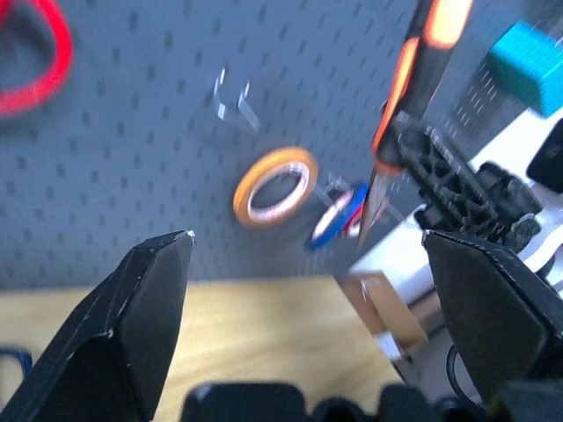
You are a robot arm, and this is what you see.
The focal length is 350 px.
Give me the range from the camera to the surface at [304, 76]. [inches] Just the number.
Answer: 13.7
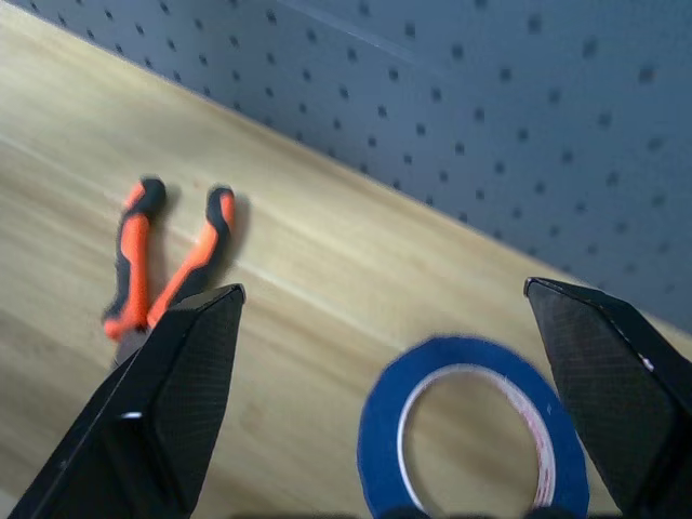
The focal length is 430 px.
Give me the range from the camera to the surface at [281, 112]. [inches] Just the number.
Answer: 11.1
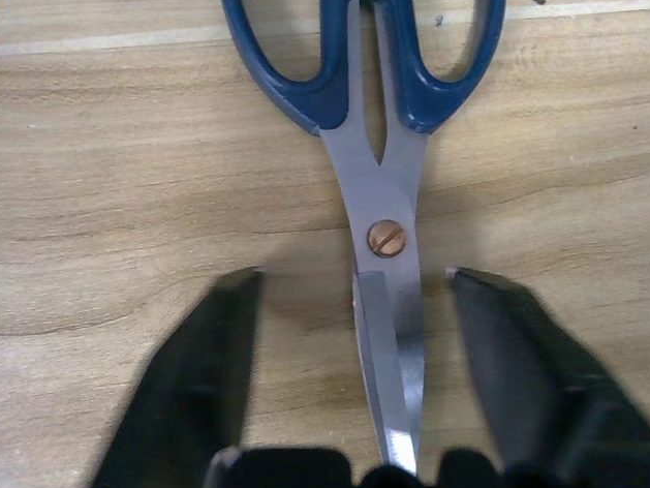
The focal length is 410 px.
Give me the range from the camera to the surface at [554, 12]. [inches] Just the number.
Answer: 5.0
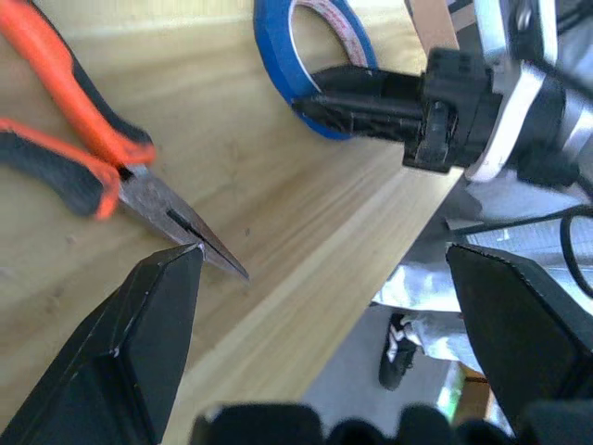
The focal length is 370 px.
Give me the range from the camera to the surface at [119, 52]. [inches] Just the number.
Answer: 6.0
